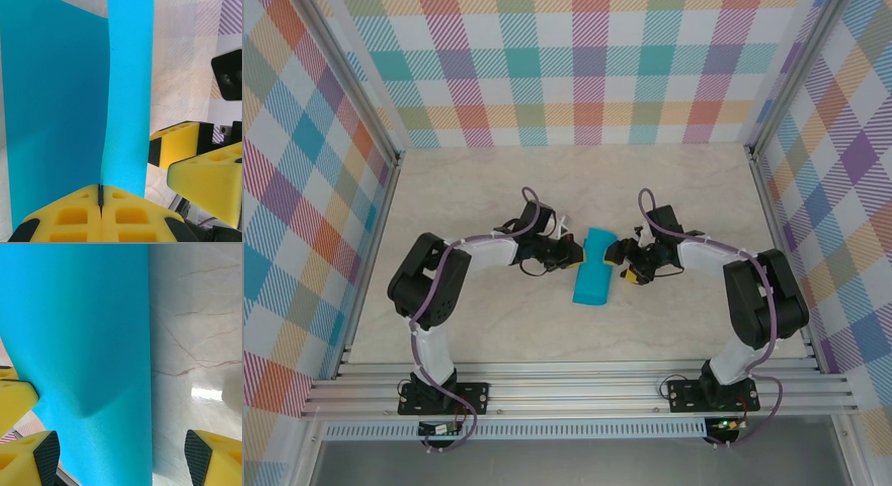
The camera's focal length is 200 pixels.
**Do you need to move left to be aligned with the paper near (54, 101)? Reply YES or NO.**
YES

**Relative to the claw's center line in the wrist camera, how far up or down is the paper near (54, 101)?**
2.9 centimeters up relative to the gripper axis.

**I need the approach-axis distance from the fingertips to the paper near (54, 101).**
The paper near (54, 101): 5.0 centimeters.

